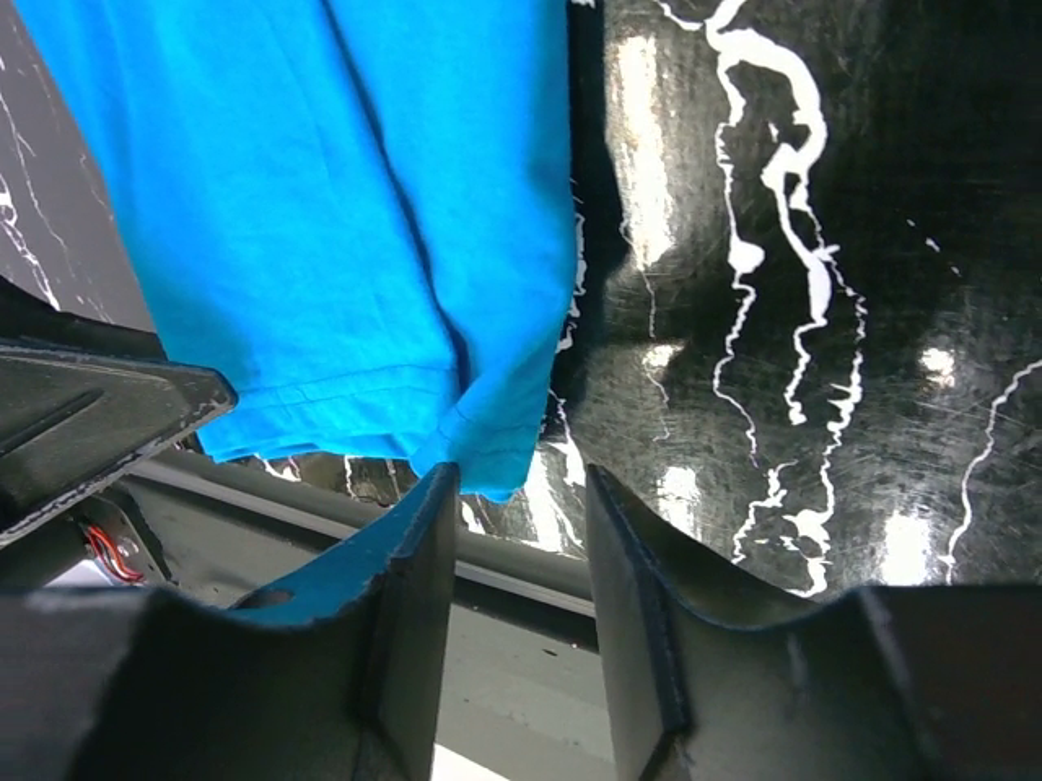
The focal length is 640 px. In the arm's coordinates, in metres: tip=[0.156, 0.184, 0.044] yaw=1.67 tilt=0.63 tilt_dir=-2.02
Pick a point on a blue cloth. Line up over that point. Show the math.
Blue cloth: pixel (334, 171)
Where the gripper would land: (587, 412)
Gap right in the picture ≈ -0.069 m
Gap up in the picture ≈ 0.058 m
Picture right, in the arm's axes = (cos(yaw), sin(yaw)) = (cos(1.67), sin(1.67)) = (-0.099, 0.995)
Picture up, in the arm's axes = (-sin(yaw), cos(yaw)) = (-0.995, -0.099)
Move = gap right × picture right + gap up × picture up = -0.069 × (-0.099, 0.995) + 0.058 × (-0.995, -0.099) = (-0.051, -0.074) m
New position = tip + move = (0.156, 0.184) + (-0.051, -0.074) = (0.105, 0.110) m
Length of the move = √((-0.051)² + (-0.074)²) = 0.090 m
Lined up to begin with (within 0.02 m)? 0.090 ≥ 0.02, so no
